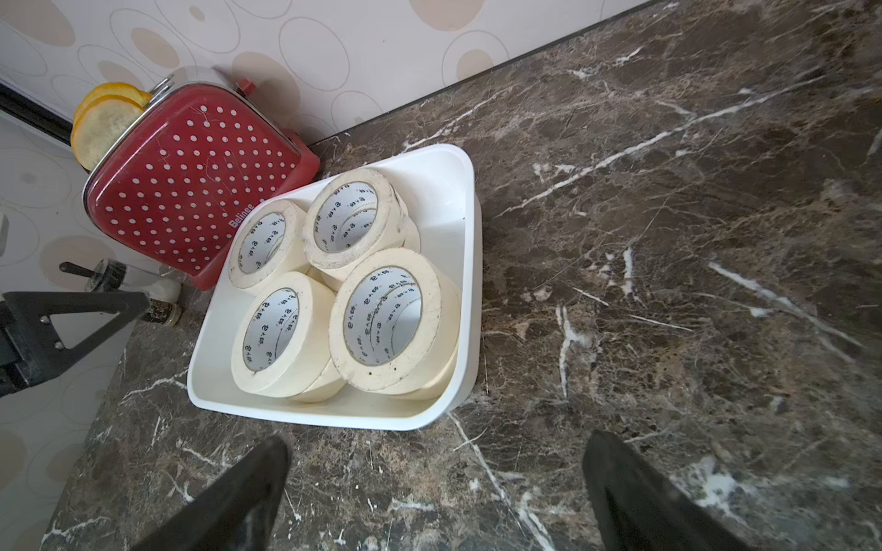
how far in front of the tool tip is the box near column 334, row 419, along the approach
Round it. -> About 4 inches.
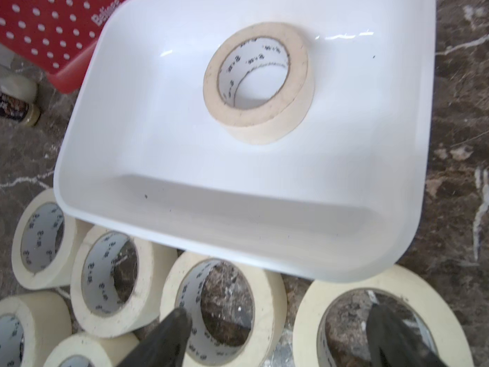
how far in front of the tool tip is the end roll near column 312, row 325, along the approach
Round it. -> About 2 inches.
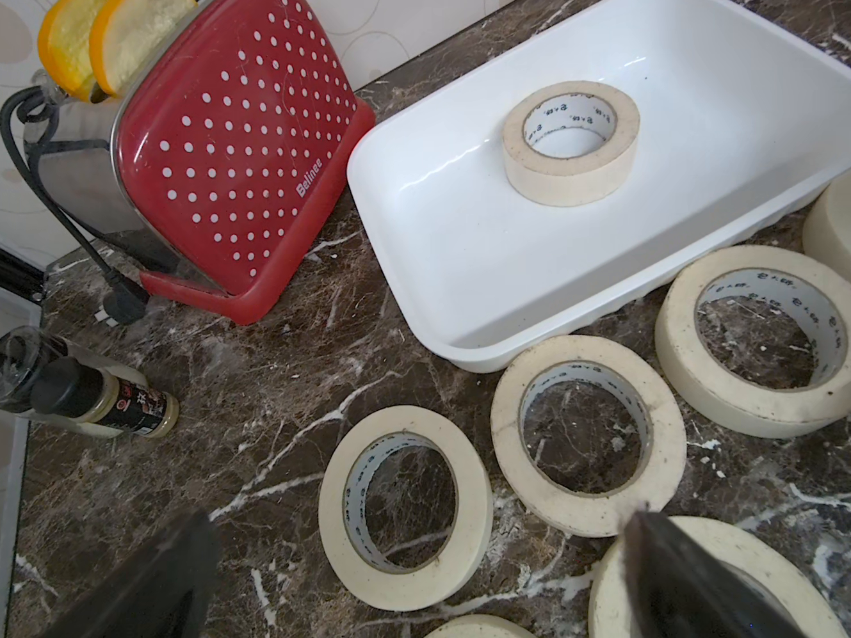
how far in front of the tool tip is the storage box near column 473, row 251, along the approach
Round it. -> About 12 inches.
